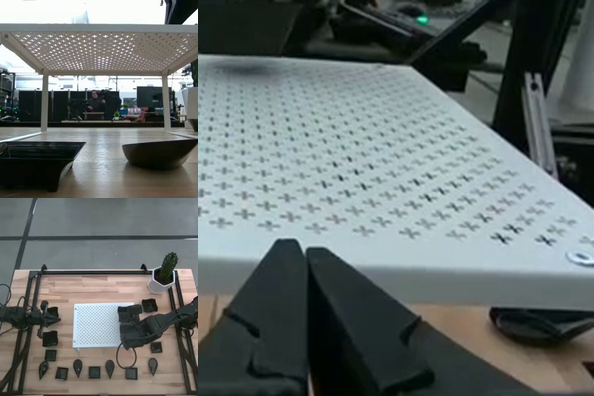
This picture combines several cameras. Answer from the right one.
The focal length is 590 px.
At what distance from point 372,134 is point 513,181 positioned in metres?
0.073

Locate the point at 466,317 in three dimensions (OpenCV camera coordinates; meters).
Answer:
(0.052, 0.094, 0.494)

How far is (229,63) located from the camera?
0.395 metres

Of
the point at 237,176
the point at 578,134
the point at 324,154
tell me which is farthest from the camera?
the point at 578,134

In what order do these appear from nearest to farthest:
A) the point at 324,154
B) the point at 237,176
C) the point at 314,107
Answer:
the point at 237,176, the point at 324,154, the point at 314,107

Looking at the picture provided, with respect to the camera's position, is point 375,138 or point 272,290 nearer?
point 272,290

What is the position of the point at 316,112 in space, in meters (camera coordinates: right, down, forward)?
(-0.044, -0.047, 0.322)

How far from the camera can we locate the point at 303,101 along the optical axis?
337 mm

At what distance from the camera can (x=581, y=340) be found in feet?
1.634

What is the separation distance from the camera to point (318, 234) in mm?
200

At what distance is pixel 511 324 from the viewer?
48.8 cm

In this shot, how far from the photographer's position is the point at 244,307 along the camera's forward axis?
0.077 metres

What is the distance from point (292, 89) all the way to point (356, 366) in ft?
1.001

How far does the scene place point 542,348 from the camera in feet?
1.578

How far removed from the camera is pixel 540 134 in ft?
2.562

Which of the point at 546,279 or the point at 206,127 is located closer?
the point at 546,279

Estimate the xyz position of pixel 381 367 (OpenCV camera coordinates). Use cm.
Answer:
(-0.2, 1.9, 6.6)

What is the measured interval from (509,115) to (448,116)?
492 mm

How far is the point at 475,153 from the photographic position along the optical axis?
0.967 feet

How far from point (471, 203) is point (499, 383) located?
0.178 m

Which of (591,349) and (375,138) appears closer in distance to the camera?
(375,138)

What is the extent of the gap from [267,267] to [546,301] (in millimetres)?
131

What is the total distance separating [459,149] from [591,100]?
10.542 feet
